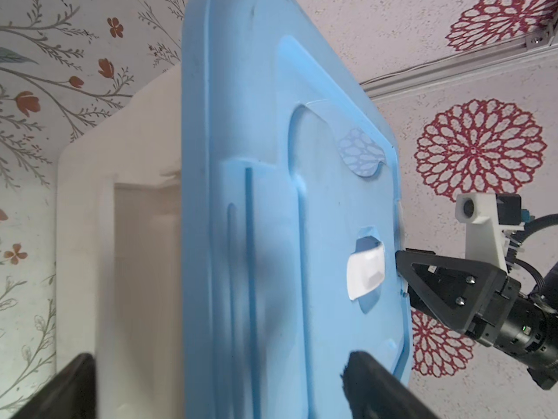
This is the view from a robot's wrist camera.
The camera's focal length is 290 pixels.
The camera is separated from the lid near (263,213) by 10 centimetres.
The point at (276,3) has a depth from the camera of 11 centimetres.
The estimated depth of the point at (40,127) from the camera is 18 centimetres.
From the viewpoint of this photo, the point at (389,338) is 28 centimetres away.
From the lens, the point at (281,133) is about 12 centimetres away.
